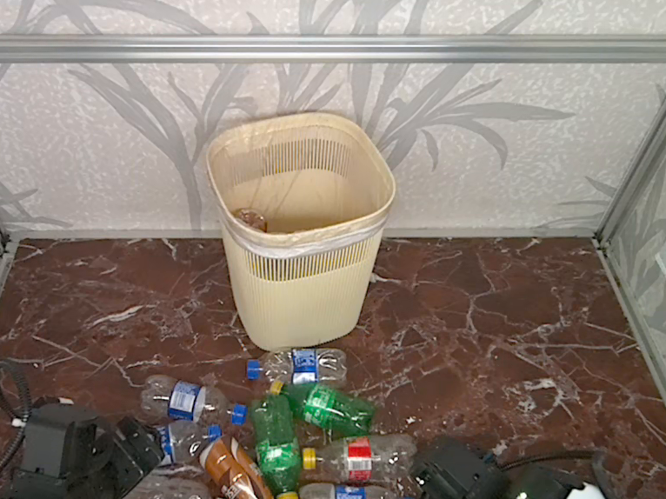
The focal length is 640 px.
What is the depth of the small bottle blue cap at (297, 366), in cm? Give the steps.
Real span ~ 16.5 cm
Edge pixels: (245, 366), (349, 366)
Span in the image = 349 - 245 = 104 px
Depth = focal length * real span / span in the image = 640 * 16.5 / 104 = 101.5 cm
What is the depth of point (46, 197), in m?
1.217
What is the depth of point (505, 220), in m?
1.278
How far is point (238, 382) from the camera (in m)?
1.038
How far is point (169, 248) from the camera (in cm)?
122.7
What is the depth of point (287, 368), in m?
1.021
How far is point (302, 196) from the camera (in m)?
1.097
